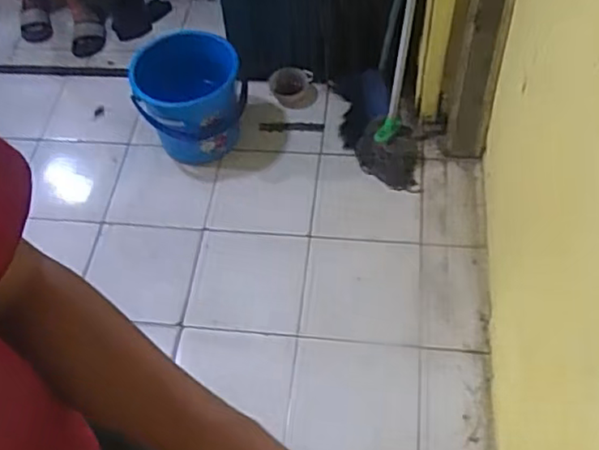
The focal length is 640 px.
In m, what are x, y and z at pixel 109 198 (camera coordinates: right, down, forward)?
(-0.530, -0.075, 1.780)

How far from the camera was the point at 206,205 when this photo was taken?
1.754 m

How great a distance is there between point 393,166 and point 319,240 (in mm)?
293

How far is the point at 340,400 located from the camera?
1479 mm

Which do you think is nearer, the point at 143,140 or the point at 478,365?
the point at 478,365

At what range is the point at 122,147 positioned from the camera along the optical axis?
1.851 meters

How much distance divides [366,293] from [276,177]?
0.412m

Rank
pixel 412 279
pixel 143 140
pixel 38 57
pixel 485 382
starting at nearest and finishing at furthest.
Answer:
pixel 485 382, pixel 412 279, pixel 143 140, pixel 38 57

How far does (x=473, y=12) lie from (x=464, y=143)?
1.133 feet

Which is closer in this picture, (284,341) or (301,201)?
(284,341)

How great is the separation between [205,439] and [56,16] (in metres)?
2.038

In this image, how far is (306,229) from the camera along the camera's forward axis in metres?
1.688

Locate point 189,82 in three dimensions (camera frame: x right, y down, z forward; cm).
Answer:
(-30.1, -38.9, 175.6)

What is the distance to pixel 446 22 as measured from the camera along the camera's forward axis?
67.07 inches

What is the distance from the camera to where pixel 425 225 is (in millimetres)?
1767

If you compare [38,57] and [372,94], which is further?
[38,57]

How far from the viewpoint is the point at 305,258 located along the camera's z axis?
1652 mm

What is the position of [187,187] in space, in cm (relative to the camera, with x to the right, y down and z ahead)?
(-31.0, -10.3, 177.3)

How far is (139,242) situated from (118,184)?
197 mm

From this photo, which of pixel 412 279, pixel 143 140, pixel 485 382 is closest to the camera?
pixel 485 382

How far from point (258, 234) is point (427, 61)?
0.686 metres

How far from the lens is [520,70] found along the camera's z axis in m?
1.617

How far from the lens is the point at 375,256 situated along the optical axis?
165.5 centimetres
